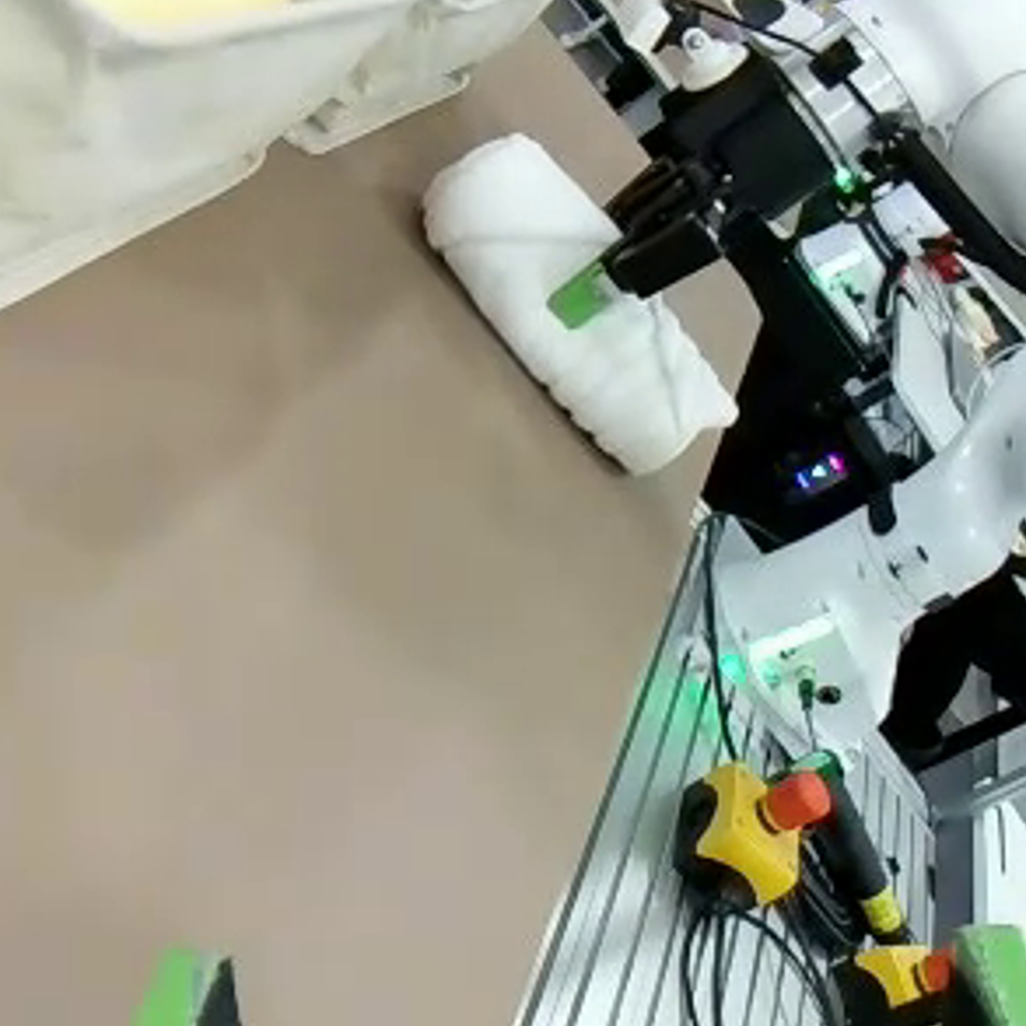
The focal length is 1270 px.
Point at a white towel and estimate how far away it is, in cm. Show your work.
Position in the image: (579, 337)
Endpoints: (465, 154), (677, 455)
Size in pixels = √((677 - 465)² + (455 - 154)²) = 368 px
True size ≈ 20.7 cm
Depth = focal length × true size / size in pixels = 1270 × 20.7 / 368 = 71.4 cm
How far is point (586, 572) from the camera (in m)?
0.656
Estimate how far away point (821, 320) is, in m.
1.948
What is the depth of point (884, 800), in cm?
124.2
